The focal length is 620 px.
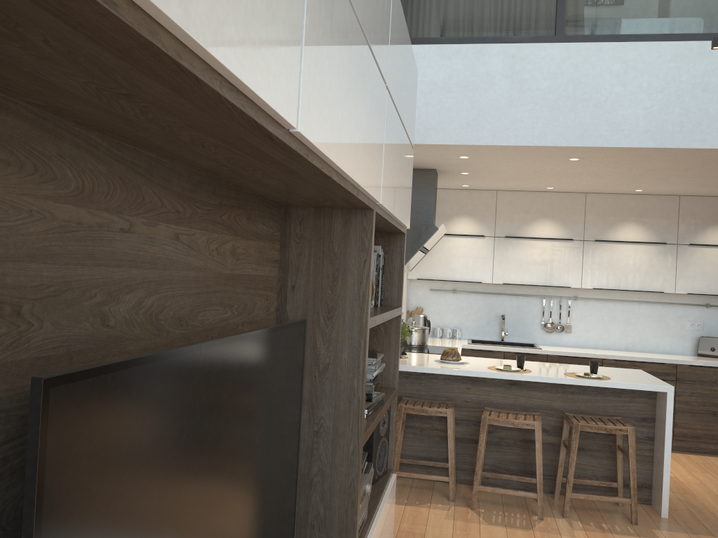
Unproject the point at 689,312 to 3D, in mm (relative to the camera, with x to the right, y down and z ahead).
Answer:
(3316, 440, 6238)

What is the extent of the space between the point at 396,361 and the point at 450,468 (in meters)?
1.46

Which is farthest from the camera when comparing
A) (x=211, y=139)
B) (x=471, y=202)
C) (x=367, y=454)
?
(x=471, y=202)

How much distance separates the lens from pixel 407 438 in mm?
4539

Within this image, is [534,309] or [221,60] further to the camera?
[534,309]

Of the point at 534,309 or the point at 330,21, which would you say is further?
the point at 534,309

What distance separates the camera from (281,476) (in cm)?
177

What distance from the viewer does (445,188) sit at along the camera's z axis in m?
6.38

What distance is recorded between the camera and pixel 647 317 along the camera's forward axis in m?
6.31

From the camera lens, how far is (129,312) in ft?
3.89

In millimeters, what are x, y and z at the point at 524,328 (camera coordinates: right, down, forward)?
(1731, 621, 6519)

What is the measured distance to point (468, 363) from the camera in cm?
459

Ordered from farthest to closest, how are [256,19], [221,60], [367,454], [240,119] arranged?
[367,454]
[240,119]
[256,19]
[221,60]

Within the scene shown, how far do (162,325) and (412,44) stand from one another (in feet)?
11.8

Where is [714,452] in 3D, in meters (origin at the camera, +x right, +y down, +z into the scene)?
(3.24, 1.67, 5.67)

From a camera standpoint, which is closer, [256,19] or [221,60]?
[221,60]

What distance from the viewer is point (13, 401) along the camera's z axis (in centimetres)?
89

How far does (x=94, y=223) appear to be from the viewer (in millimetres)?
1062

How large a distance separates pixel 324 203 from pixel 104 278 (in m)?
0.93

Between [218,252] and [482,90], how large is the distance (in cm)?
318

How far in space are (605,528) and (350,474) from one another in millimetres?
2492

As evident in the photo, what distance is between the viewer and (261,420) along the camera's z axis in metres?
1.57

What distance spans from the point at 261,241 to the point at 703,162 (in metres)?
3.80
